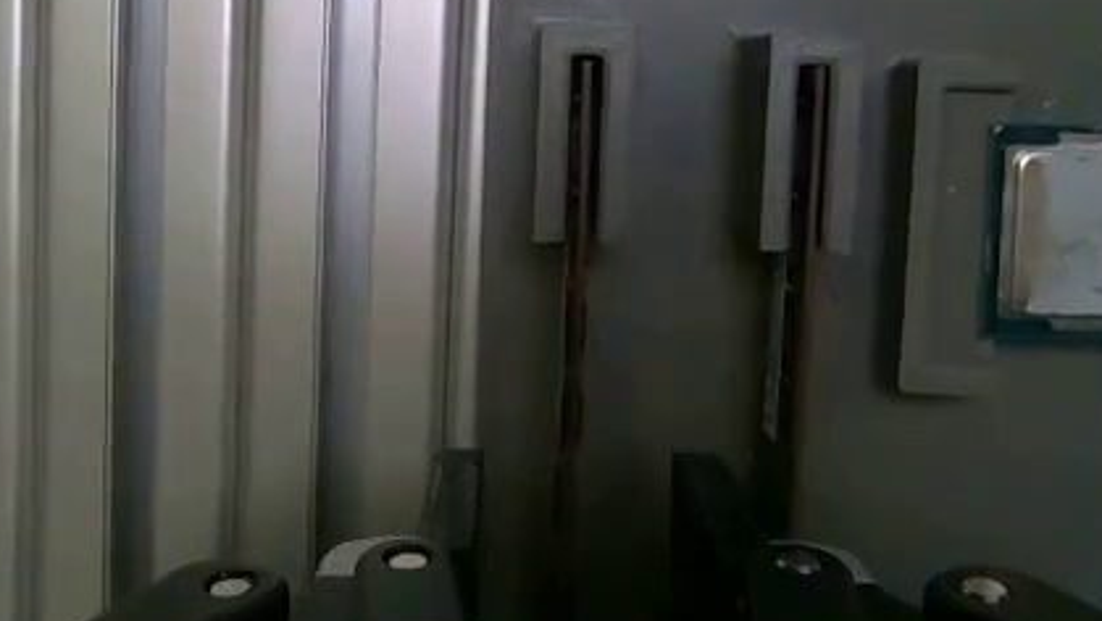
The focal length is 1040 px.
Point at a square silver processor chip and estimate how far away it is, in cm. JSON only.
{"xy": [1098, 203], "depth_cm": 17.3}
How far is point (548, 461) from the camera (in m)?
0.190
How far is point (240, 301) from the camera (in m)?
0.197
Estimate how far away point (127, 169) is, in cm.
19.6
